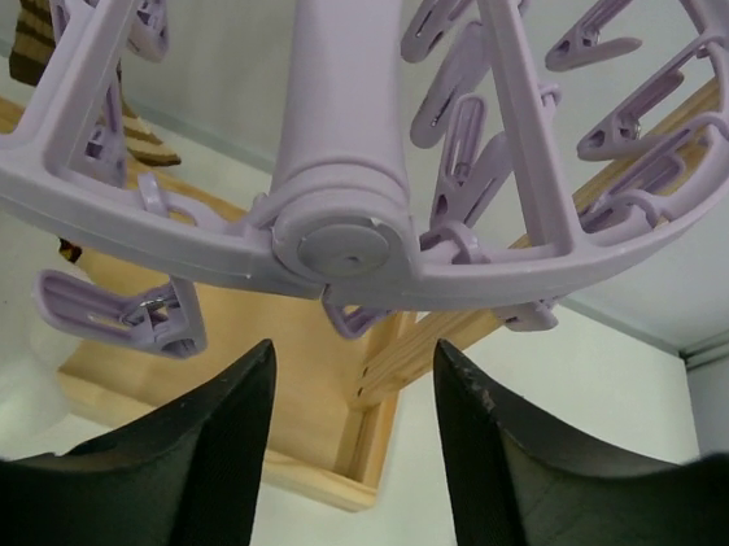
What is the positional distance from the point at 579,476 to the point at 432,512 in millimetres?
510

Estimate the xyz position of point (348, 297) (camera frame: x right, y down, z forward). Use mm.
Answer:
(-3, 5, 109)

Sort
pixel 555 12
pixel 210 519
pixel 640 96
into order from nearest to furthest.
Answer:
pixel 210 519 < pixel 640 96 < pixel 555 12

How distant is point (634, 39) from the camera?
0.252 meters

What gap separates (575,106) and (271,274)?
0.504m

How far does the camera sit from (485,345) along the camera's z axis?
644 mm

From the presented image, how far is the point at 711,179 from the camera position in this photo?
5.98 inches

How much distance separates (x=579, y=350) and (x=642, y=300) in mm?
132

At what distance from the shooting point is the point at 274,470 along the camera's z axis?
42.6 centimetres

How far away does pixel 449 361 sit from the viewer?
0.418ft

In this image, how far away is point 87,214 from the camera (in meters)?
0.092

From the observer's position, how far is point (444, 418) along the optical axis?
0.130 meters

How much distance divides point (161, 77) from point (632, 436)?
0.744 meters

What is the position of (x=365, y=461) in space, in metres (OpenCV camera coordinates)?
(0.001, 0.173, 0.466)

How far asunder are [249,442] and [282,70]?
513mm

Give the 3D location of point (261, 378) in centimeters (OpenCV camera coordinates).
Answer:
(-2.5, 2.6, 12.5)

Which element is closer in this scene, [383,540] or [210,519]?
[210,519]

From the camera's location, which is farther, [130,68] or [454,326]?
[130,68]

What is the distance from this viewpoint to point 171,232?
0.308 ft

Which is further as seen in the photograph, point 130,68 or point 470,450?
point 130,68

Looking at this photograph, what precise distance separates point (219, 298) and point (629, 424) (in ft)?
1.828

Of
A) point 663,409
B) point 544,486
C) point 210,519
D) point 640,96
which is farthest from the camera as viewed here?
point 663,409

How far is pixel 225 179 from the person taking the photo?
615 millimetres
